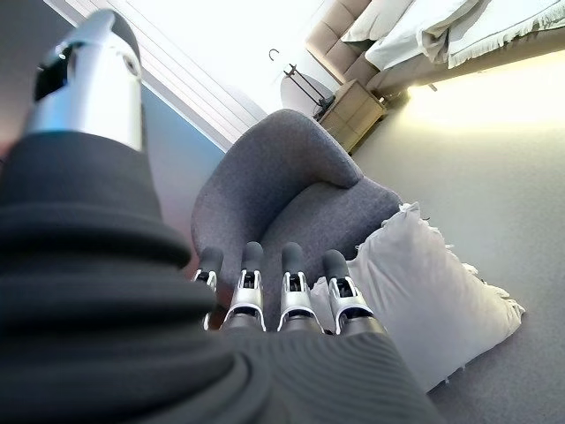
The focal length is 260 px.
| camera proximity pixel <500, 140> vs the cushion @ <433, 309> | the cushion @ <433, 309> |
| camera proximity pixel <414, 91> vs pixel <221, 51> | pixel <414, 91> |
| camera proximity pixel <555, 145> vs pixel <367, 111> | pixel <555, 145> |
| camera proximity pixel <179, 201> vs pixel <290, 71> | pixel <179, 201> |
